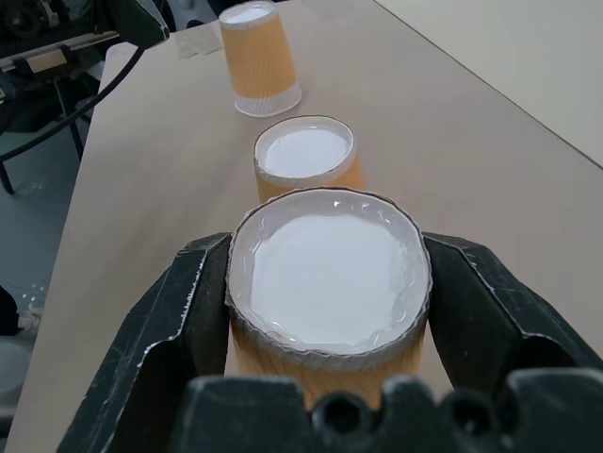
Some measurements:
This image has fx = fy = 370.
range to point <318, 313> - 3.3 inches.
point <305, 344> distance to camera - 3.0 inches.
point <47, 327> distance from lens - 9.0 inches.
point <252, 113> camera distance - 14.1 inches.
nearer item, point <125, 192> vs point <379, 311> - Point <379, 311>.
